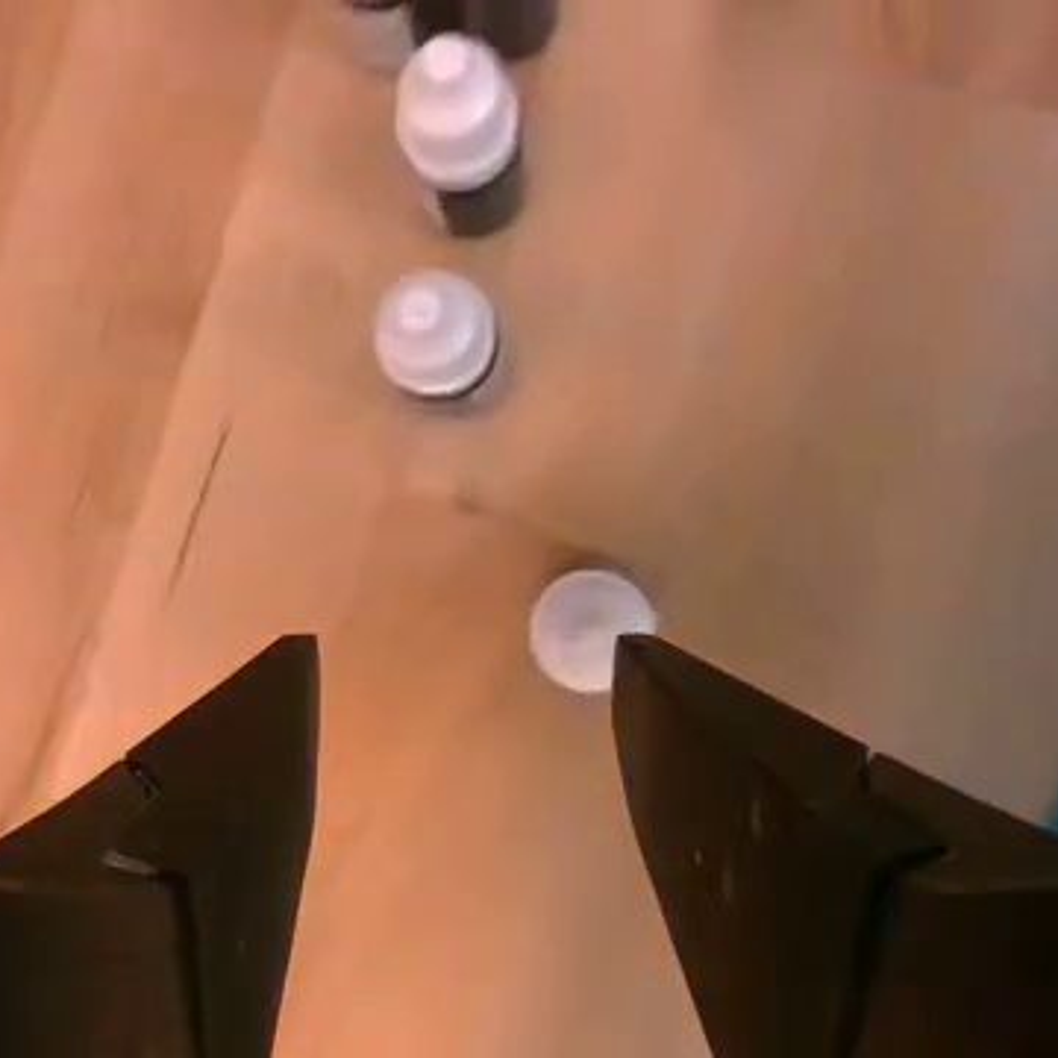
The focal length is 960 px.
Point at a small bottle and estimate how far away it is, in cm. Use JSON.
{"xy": [454, 119], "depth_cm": 13.3}
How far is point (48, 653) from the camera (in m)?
0.18
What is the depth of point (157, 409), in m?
0.18
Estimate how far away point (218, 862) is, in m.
0.07
